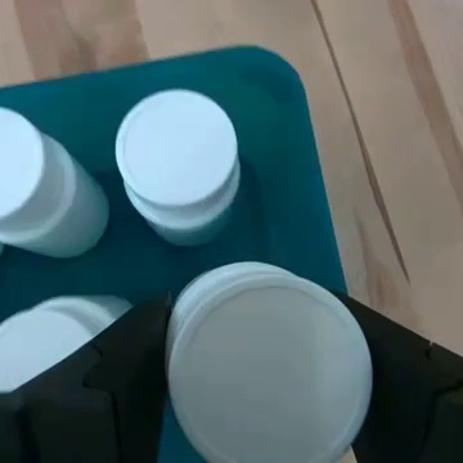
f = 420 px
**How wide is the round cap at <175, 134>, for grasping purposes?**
Around 36 millimeters

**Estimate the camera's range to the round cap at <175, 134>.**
Around 126 millimeters

